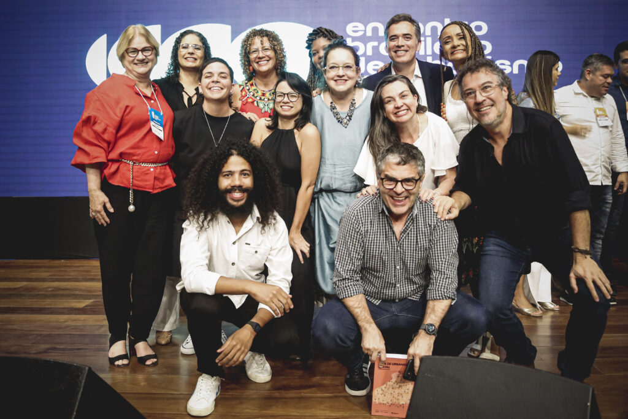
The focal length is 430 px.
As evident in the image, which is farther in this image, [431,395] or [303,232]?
[303,232]

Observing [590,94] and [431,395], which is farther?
[590,94]

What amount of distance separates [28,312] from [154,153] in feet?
6.10

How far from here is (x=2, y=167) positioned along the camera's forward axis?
15.9 feet

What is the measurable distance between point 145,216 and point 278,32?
9.72ft

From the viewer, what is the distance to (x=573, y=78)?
14.8 feet

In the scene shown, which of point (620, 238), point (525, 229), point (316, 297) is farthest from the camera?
point (620, 238)

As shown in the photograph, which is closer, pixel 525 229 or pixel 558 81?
pixel 525 229

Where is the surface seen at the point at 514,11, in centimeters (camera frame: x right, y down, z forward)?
(206, -203, 443)

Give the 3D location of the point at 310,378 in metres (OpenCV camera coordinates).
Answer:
(-0.02, 0.85, 2.16)

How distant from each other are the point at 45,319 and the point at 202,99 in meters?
1.94

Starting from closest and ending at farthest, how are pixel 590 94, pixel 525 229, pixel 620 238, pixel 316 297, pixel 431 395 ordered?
1. pixel 431 395
2. pixel 525 229
3. pixel 316 297
4. pixel 590 94
5. pixel 620 238

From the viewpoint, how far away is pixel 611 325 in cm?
287

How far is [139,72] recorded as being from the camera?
2.33m

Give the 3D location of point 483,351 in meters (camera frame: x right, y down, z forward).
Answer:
(0.92, 0.77, 2.35)

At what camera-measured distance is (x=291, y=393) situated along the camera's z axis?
79.1 inches

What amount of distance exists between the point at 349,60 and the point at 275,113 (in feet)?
1.63

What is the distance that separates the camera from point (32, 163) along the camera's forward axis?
4844 mm

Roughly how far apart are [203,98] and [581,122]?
2.68m

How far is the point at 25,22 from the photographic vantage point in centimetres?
476

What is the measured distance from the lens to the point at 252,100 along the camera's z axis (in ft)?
9.06

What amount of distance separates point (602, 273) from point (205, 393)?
180 centimetres

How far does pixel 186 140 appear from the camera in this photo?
2.40 metres
